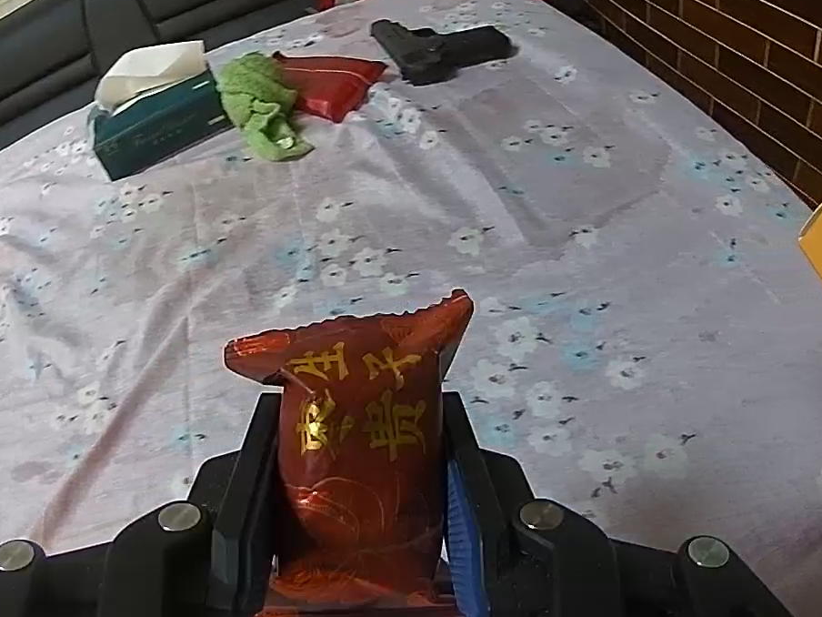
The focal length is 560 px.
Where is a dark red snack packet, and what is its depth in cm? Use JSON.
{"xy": [361, 424], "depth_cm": 9.0}
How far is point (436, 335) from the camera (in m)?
0.102
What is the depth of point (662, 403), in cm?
24.4
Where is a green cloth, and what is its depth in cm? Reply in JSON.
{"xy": [250, 84], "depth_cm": 48.7}
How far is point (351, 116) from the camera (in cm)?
49.7
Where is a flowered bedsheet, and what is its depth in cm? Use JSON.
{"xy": [659, 355], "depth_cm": 26.2}
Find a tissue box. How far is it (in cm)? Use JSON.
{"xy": [174, 116], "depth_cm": 51.5}
